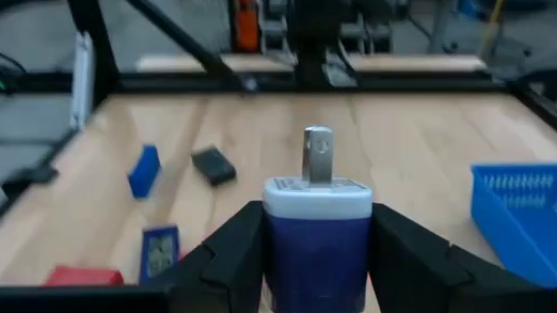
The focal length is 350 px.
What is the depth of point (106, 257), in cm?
33.4
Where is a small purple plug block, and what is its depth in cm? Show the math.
Location: (317, 250)
Edges: (267, 222), (370, 222)
Span in the image = 370 - 267 = 103 px
Real span ≈ 2.7 cm
Distance from the camera = focal length × real span / span in the image = 350 × 2.7 / 103 = 9.2 cm
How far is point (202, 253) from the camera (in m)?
0.070
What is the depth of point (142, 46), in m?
3.044
